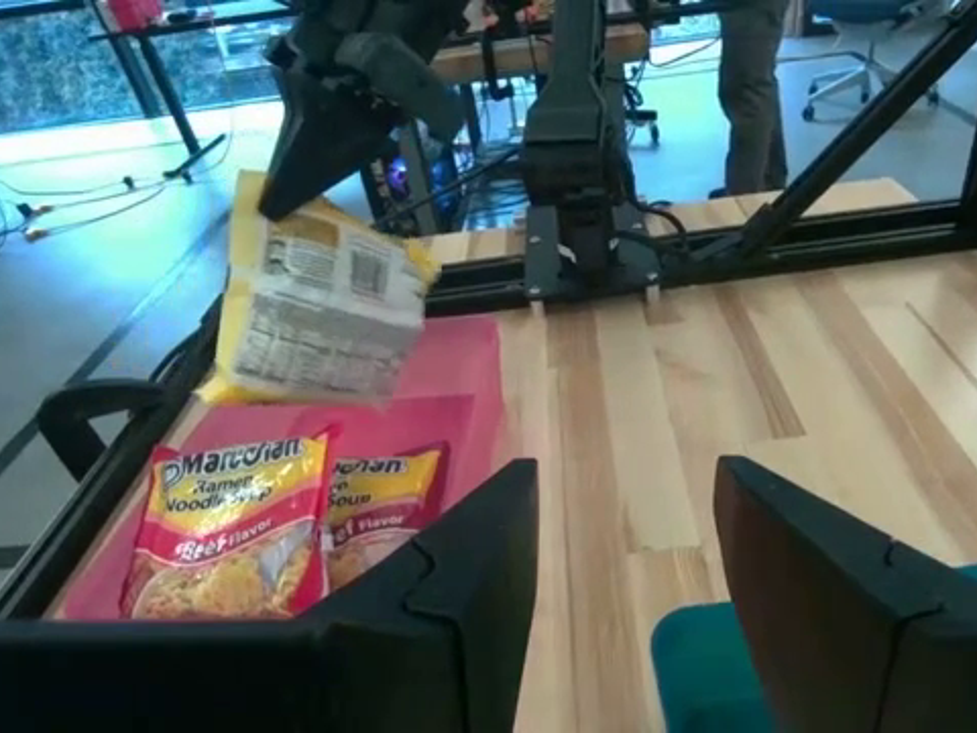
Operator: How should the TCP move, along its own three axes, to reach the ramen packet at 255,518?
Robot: left by 17.4 centimetres, down by 12.8 centimetres, forward by 19.1 centimetres
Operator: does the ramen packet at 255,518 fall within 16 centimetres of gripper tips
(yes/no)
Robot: no
